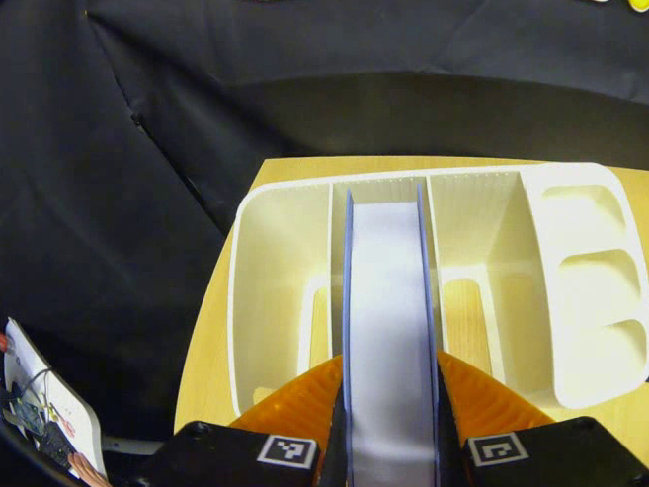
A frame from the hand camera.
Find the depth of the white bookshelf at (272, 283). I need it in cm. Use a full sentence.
The camera sees the white bookshelf at (272, 283) at a depth of 30.6 cm.

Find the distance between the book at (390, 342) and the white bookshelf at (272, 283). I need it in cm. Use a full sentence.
The distance separating the book at (390, 342) and the white bookshelf at (272, 283) is roughly 20.4 cm.

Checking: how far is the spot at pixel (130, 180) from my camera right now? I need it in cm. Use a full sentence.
Looking through the camera, the spot at pixel (130, 180) is about 55.0 cm away.

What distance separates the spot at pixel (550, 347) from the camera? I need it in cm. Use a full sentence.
In this image, the depth of the spot at pixel (550, 347) is roughly 17.3 cm.

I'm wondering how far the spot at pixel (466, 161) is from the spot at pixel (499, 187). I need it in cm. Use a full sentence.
The direct distance between the spot at pixel (499, 187) and the spot at pixel (466, 161) works out to 26.6 cm.

